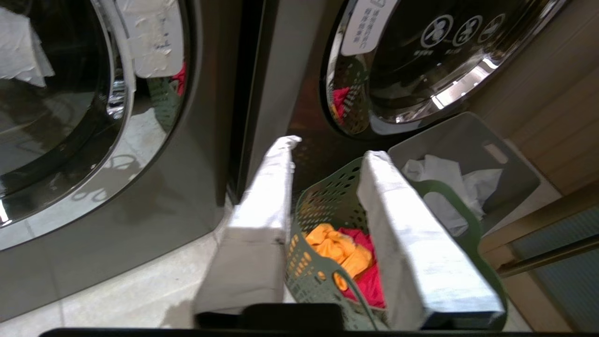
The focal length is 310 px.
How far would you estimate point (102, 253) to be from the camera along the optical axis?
0.549 meters

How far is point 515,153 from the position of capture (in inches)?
30.45

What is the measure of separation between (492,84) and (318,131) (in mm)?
580

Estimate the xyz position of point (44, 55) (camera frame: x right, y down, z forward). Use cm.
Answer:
(-21.1, -9.4, 25.1)

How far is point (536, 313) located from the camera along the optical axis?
2.646 feet

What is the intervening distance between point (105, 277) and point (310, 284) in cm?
43.0

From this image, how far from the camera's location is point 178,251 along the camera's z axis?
2.382ft

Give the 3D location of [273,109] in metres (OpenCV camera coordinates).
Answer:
(-0.040, -0.093, 0.471)

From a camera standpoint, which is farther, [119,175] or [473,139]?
[473,139]

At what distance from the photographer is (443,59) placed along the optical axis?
1.753ft

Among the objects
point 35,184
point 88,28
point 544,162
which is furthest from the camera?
point 544,162

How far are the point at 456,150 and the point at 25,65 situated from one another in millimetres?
931

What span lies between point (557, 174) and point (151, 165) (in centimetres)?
131.7

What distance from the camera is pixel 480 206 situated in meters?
0.835

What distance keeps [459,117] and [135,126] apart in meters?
0.770

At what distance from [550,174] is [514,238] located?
490 millimetres

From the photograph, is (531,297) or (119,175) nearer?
(119,175)

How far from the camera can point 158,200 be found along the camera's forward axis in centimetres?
51.0

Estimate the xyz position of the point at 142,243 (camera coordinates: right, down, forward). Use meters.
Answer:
(-0.310, 0.145, 0.600)

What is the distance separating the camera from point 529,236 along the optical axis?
30.51 inches

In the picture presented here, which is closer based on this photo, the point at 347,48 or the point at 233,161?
the point at 347,48

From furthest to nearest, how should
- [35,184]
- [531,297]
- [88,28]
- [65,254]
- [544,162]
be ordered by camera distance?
[544,162]
[531,297]
[65,254]
[35,184]
[88,28]

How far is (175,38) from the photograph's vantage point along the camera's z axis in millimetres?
296
